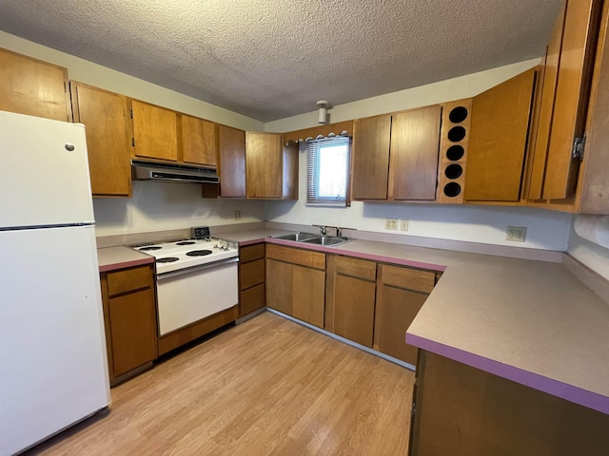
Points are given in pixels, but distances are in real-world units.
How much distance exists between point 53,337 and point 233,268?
4.30ft

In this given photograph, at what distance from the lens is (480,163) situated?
171cm

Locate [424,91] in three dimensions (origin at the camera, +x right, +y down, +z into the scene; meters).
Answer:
(1.11, -1.26, 2.25)

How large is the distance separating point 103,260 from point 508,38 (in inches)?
121

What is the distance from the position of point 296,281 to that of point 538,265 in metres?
1.94

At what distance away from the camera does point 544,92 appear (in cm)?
119

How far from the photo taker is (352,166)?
7.85 ft

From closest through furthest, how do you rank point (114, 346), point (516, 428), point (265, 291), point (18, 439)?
point (516, 428) → point (18, 439) → point (114, 346) → point (265, 291)

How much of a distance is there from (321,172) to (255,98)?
3.54ft

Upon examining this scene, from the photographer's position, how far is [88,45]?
67.6 inches

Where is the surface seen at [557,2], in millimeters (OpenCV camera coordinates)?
(1296, -1160, 1254)

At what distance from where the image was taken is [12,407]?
3.90 feet

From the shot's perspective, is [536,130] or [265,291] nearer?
[536,130]

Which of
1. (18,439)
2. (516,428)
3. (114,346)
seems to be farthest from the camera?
(114,346)

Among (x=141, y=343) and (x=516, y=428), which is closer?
(x=516, y=428)

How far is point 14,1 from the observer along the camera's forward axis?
1316 millimetres

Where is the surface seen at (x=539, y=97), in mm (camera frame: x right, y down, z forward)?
(1257, -701, 1310)

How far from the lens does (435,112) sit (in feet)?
6.23

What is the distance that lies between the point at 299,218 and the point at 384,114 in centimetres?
158

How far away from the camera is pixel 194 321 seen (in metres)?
2.15

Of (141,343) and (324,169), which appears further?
(324,169)

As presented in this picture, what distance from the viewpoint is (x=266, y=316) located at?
279cm

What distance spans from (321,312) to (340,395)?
79cm
